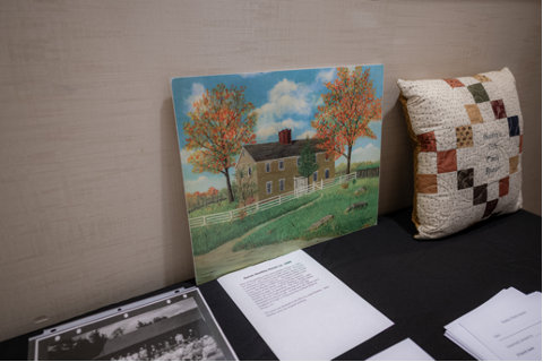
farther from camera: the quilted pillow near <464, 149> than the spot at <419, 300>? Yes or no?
Yes.

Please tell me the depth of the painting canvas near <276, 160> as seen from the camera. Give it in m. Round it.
0.98 m.

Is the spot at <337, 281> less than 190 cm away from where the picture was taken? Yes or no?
Yes.

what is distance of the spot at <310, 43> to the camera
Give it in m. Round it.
0.97 m.

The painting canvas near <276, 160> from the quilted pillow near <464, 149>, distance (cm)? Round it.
47 cm.

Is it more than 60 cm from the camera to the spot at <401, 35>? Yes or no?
Yes.

